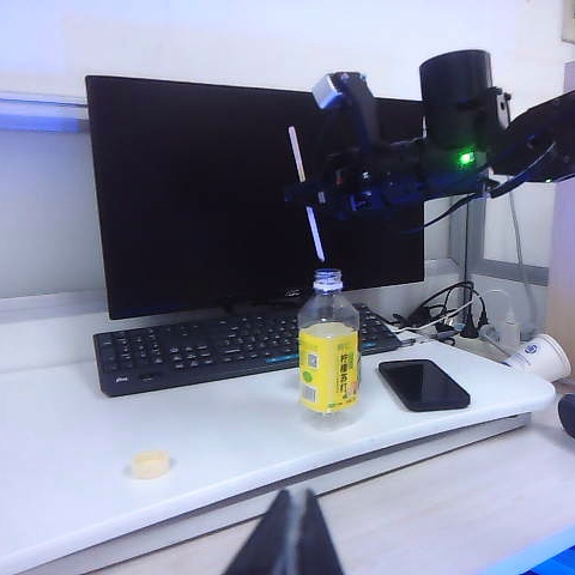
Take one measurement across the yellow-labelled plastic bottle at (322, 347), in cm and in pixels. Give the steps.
True size ~ 6.4 cm
Opposite edges: (298, 347), (357, 347)
Size in pixels = 357 - 298 = 59 px
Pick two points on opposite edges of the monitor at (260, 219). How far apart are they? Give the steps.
True size ~ 32.4 cm
Opposite edges: (247, 87), (269, 298)
Size in pixels = sqrt((269 - 247)**2 + (298 - 87)**2) = 212 px
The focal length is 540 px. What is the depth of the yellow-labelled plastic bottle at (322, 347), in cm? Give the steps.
Distance = focal length * true size / size in pixels = 540 * 6.4 / 59 = 58.6 cm
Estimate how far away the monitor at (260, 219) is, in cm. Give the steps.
Distance = focal length * true size / size in pixels = 540 * 32.4 / 212 = 82.5 cm
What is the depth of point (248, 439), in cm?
57.8
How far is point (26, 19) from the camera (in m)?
0.745
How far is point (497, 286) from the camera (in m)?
1.161
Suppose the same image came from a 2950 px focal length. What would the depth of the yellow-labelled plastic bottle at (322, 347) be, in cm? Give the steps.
Distance = focal length * true size / size in pixels = 2950 * 6.4 / 59 = 320.0 cm
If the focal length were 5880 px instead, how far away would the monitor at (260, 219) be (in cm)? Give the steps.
Distance = focal length * true size / size in pixels = 5880 * 32.4 / 212 = 898.6 cm
